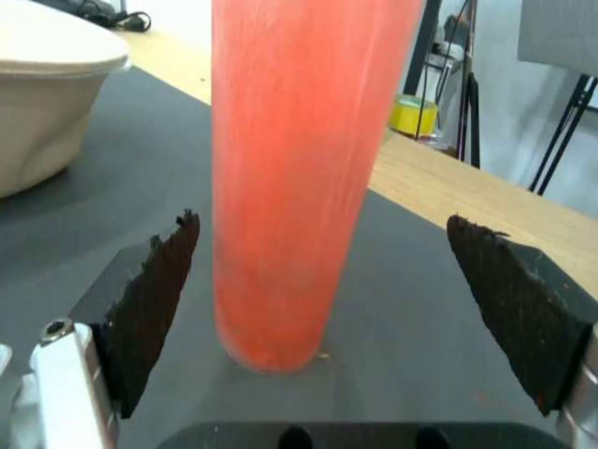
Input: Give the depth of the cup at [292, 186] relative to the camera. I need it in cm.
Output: 10.1 centimeters
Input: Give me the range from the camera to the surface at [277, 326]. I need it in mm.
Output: 134 millimeters
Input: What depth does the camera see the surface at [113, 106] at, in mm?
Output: 341 millimeters
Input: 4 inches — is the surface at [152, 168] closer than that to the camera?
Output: No
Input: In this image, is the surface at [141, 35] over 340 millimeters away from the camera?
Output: Yes
